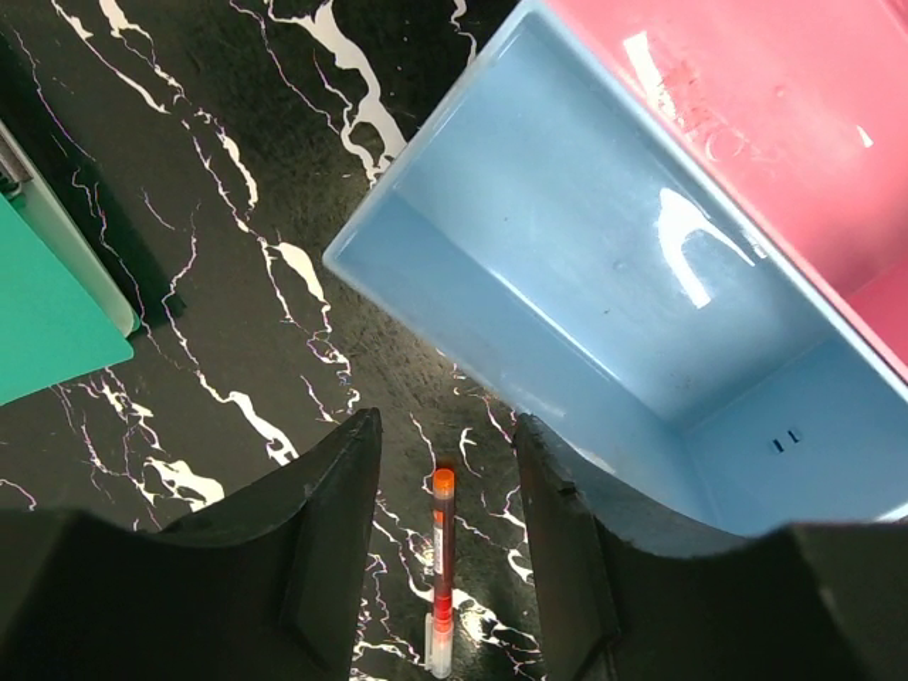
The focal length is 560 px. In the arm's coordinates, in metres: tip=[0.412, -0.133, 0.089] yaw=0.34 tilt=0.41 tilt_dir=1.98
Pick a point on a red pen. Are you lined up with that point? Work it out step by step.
Red pen: at (440, 637)
Spot straight below the gripper: (457, 312)
Error right in the image ≈ -0.006 m
Error up in the image ≈ -0.188 m
Image right, in the arm's axes = (cos(yaw), sin(yaw)) = (cos(0.34), sin(0.34)) = (0.943, 0.333)
Image up, in the arm's axes = (-sin(yaw), cos(yaw)) = (-0.333, 0.943)
Move = error right * image right + error up * image up = -0.006 * (0.943, 0.333) + (-0.188) * (-0.333, 0.943) = (0.057, -0.179) m
New position = tip + move = (0.412, -0.133) + (0.057, -0.179) = (0.469, -0.312) m
Length of the move = sqrt(0.057^2 + (-0.179)^2) = 0.188 m
Lined up (within 0.02 m)? 0.188 >= 0.02, so no
